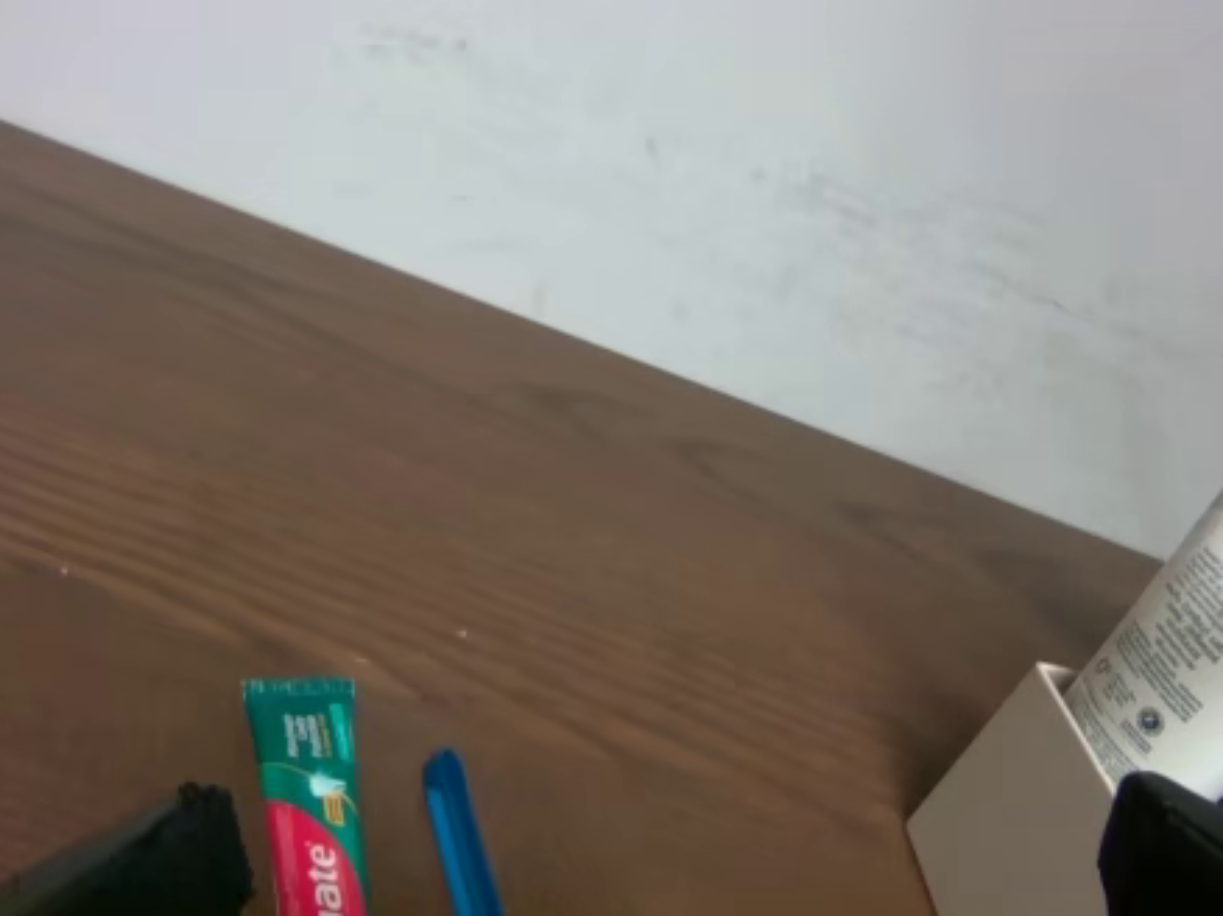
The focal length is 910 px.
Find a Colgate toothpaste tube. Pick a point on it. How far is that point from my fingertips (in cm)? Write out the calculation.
Where the fingertips would meet: at (643, 827), depth ≈ 9.5 cm
Colgate toothpaste tube: at (300, 710), depth ≈ 28.3 cm
Ahead = object depth - fingertip depth = 28.3 - 9.5 = 18.8 cm
Right of the fingertips ≈ -10.9 cm
Down from the fingertips ≈ 3.0 cm
Straight-line distance = √(ahead² + right² + down²) = √(18.8² + (-10.9)² + 3.0²) = 21.9 cm
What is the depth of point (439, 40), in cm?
52.7
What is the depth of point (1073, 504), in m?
0.661
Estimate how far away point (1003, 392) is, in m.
0.619
